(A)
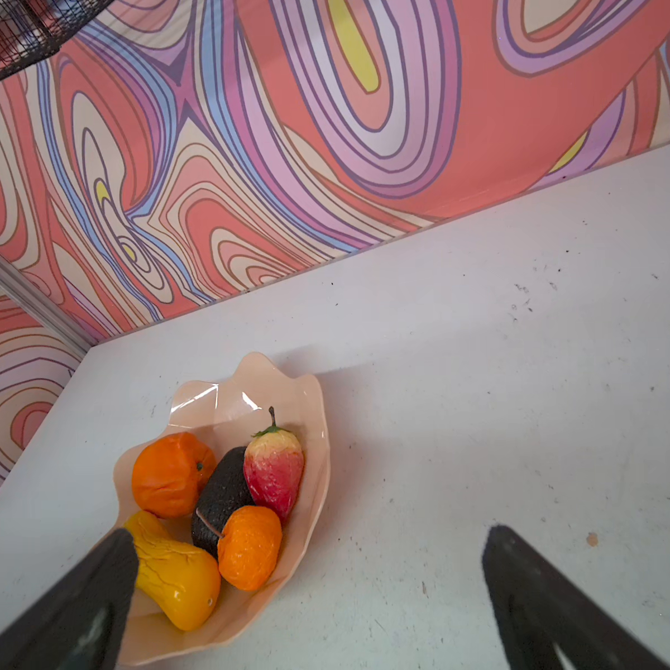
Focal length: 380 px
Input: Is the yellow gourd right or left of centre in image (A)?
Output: Left
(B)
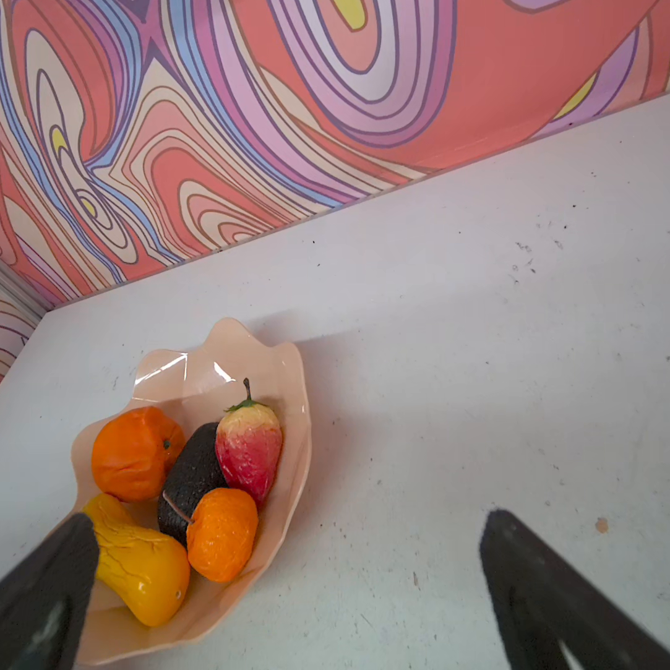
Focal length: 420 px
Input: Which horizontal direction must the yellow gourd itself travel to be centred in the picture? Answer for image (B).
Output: Right
